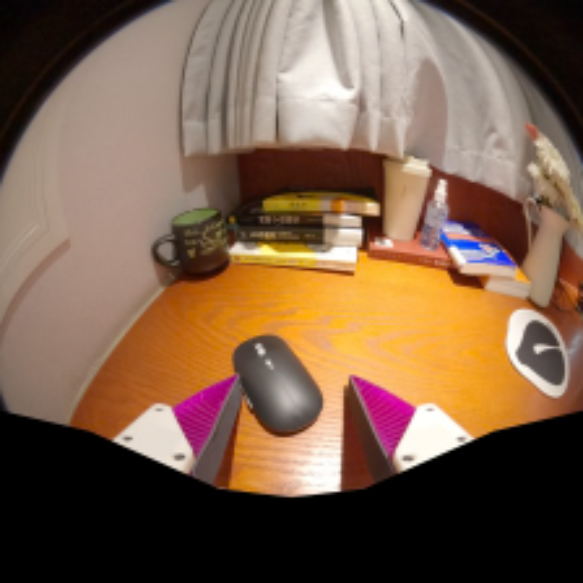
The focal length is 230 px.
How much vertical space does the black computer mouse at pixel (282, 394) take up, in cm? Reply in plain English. It's 3.2 centimetres tall.
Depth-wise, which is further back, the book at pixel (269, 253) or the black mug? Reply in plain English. The book is further.
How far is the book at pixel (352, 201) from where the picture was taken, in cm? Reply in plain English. About 36.1 centimetres.
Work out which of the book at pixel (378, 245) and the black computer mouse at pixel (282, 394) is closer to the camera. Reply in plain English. Pretty sure it's the black computer mouse.
